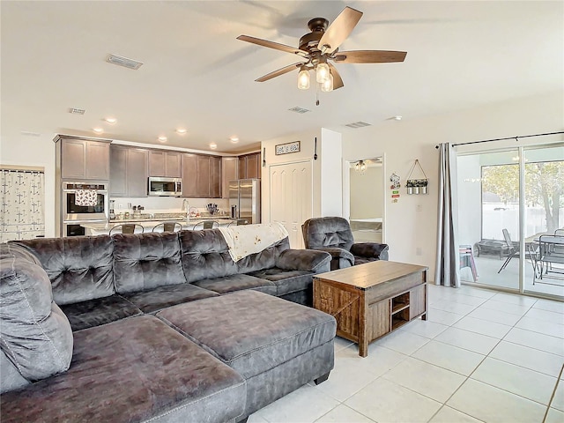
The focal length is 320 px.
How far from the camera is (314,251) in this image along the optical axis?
11.7 feet

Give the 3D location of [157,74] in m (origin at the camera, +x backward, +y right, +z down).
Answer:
(-3.32, -1.31, -1.44)

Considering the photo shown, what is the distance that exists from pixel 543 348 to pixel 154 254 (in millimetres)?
3454

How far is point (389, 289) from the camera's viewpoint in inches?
110

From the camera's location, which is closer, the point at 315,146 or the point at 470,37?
the point at 470,37

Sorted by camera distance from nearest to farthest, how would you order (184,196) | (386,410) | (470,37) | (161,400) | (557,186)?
(161,400) → (386,410) → (470,37) → (557,186) → (184,196)

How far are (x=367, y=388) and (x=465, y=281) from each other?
3553 millimetres

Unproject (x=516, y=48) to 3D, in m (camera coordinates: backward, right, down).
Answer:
(-2.80, 2.09, -1.44)

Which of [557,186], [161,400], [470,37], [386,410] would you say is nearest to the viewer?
[161,400]

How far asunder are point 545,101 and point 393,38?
9.10 feet

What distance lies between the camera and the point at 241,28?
2.48m

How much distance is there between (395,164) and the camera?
5422 millimetres

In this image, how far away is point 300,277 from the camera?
3217 millimetres

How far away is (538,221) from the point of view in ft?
14.0

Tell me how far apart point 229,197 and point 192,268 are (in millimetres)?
5044

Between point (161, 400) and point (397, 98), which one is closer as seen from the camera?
point (161, 400)

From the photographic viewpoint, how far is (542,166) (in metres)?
4.22

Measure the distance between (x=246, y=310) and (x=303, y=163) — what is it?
4.39 m

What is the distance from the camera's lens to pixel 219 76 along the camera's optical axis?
3377 millimetres

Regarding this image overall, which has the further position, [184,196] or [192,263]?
[184,196]

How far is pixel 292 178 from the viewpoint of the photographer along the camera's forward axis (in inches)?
251

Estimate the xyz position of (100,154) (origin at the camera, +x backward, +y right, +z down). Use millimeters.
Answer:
(-6137, -3523, -1106)

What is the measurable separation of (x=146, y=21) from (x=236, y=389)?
8.36 feet
